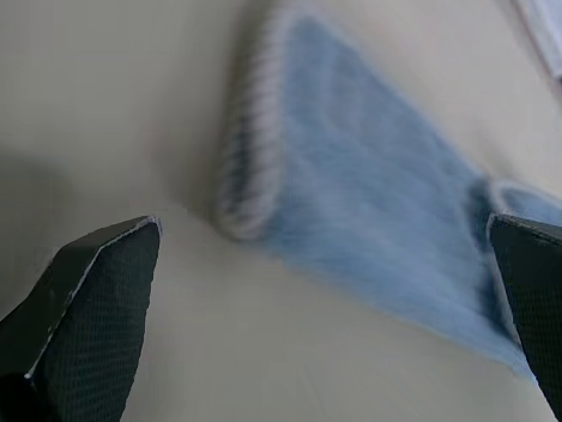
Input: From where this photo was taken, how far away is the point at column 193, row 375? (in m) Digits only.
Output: 0.106
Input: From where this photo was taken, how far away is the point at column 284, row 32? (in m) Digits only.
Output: 0.160
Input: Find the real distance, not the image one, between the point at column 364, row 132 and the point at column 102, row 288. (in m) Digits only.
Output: 0.136
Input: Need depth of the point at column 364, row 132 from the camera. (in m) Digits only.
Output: 0.186
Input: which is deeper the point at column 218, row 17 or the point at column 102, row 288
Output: point at column 218, row 17
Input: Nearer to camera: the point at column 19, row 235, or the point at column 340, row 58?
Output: point at column 19, row 235
